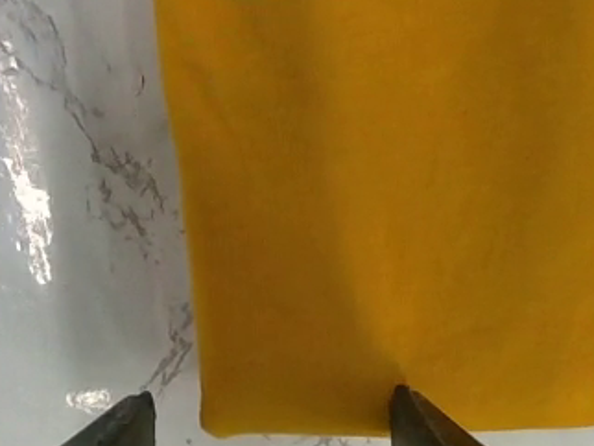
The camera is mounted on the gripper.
Question: Am I, at my fingertips, closer than 1.7 inches to the yellow cloth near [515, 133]?
Answer: nope

